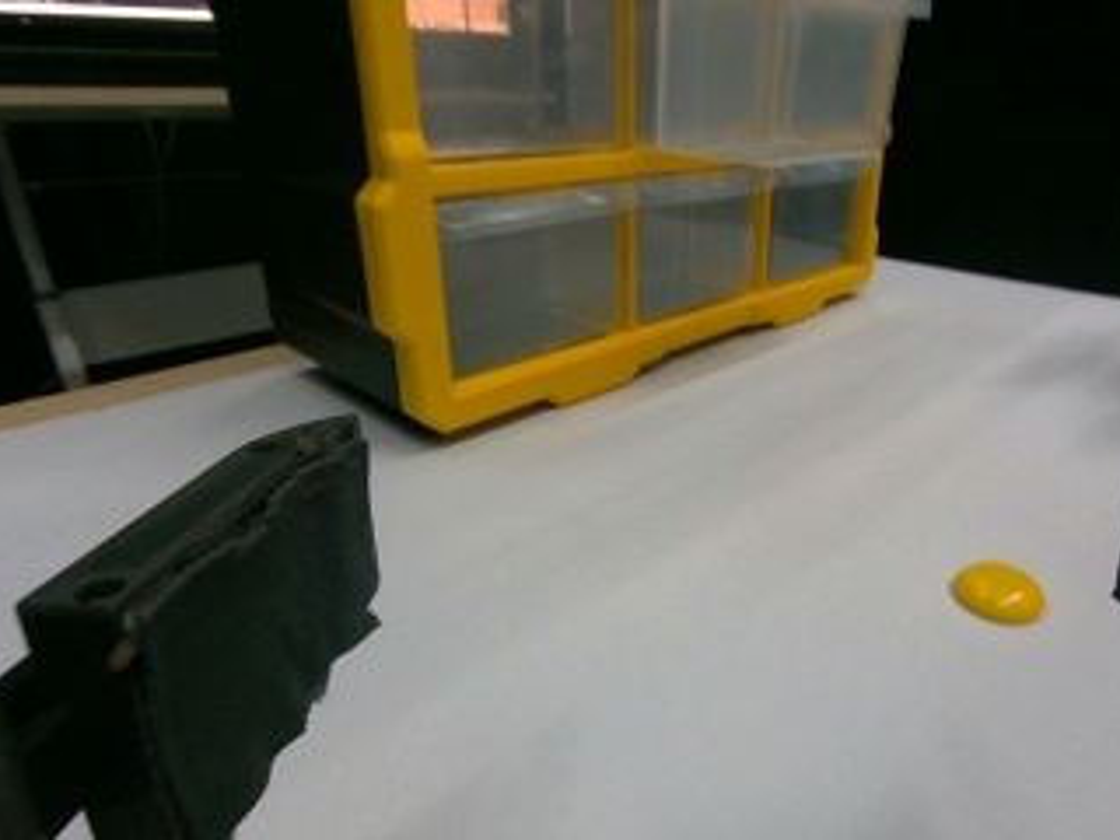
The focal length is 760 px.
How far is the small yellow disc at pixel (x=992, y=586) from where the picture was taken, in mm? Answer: Roughly 249 mm.
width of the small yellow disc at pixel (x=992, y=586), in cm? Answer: I'd put it at 2.9 cm.
